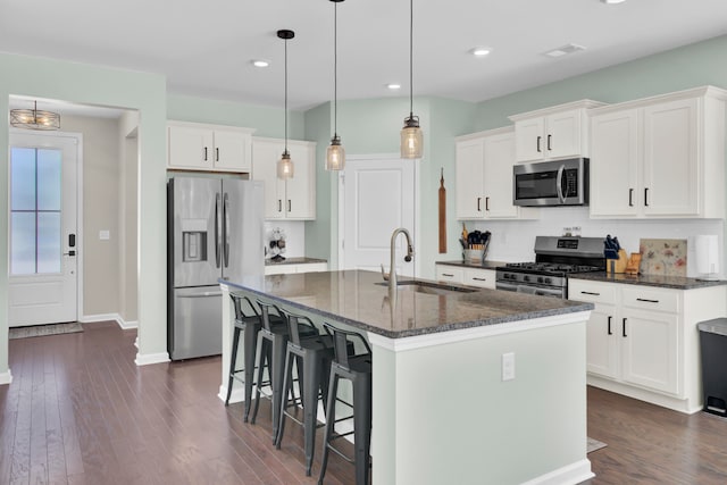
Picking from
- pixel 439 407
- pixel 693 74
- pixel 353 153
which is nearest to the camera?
pixel 439 407

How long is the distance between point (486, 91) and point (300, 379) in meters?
3.83

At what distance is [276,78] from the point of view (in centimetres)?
514

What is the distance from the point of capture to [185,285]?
5.06 m

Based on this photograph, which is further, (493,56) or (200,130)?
(200,130)

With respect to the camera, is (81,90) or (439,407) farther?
(81,90)

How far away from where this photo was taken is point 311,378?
2.79 m

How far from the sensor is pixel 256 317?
12.1ft

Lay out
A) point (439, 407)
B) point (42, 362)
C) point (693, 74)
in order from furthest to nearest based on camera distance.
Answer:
point (42, 362) > point (693, 74) > point (439, 407)

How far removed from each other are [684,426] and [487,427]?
185 centimetres

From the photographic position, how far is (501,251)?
5777mm

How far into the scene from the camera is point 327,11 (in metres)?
3.52

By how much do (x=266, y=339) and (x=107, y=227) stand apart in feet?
15.3

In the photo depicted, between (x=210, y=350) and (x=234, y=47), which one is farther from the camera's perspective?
(x=210, y=350)

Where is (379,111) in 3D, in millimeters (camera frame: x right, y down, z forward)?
(184, -1461, 5910)

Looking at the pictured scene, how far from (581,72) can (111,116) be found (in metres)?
5.51

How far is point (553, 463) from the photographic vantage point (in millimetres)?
2623

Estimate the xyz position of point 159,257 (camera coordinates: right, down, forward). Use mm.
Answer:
(-1944, 141, 5039)

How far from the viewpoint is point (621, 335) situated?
396cm

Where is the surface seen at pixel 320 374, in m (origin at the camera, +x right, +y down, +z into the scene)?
(-0.23, 0.71, 2.86)

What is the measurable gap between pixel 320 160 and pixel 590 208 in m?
3.06

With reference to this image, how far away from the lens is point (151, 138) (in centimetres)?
495

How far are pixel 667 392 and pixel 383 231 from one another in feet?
10.4
